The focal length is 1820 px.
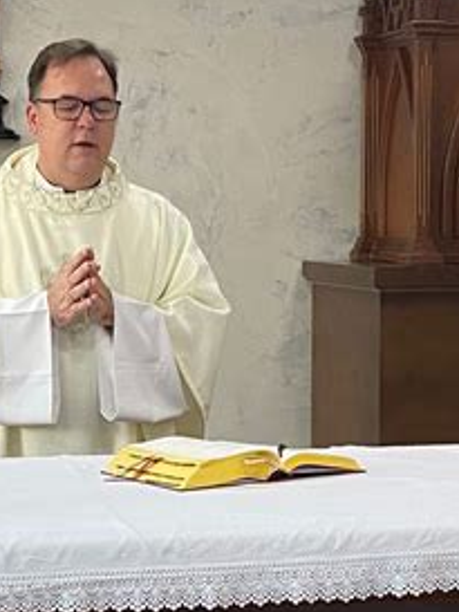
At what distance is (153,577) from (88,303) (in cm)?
132

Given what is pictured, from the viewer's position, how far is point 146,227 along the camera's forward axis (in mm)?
4136

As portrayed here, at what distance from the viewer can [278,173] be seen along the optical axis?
5385 mm

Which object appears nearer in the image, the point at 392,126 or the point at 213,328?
the point at 213,328

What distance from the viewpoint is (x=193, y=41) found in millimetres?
5292

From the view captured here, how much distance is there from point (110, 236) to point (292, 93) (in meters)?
1.42

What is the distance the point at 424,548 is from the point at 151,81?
2.91 meters

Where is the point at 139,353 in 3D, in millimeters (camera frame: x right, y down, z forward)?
(-191, 100, 3875)

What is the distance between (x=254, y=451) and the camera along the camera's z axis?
299 cm

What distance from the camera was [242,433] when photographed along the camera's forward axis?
545cm

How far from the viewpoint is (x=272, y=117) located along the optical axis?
17.6 ft

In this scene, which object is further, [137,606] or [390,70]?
[390,70]

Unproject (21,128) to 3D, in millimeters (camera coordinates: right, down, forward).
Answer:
(-594, -505, 5191)

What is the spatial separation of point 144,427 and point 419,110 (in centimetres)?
142

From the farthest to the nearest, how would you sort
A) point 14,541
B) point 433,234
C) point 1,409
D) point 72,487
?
point 433,234, point 1,409, point 72,487, point 14,541

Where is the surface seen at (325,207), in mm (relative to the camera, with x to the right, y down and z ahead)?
(284, -291, 5424)

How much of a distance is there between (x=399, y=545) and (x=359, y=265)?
2.55 meters

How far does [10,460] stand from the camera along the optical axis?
3.24 meters

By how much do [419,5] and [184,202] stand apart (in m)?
0.90

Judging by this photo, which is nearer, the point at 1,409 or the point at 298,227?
the point at 1,409

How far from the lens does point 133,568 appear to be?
247 cm

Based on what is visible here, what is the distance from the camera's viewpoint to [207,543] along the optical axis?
2.50m

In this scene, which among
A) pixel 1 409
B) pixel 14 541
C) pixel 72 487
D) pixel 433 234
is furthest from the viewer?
pixel 433 234
